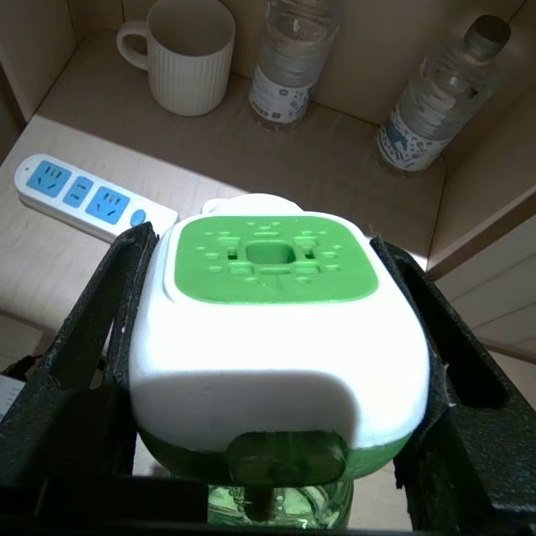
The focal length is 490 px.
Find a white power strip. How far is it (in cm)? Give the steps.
Position in the image: (77, 198)
Edges: (81, 229), (103, 180)
Apparent size = √((103 − 81)² + (229 − 180)²) = 54 px
Physical size ≈ 5.6 cm
Depth = focal length × physical size / apparent size = 490 × 5.6 / 54 = 50.8 cm
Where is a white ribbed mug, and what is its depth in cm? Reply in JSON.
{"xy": [187, 28], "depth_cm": 53.0}
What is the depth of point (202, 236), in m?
0.096
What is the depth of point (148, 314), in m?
0.081
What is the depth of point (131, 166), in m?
0.544
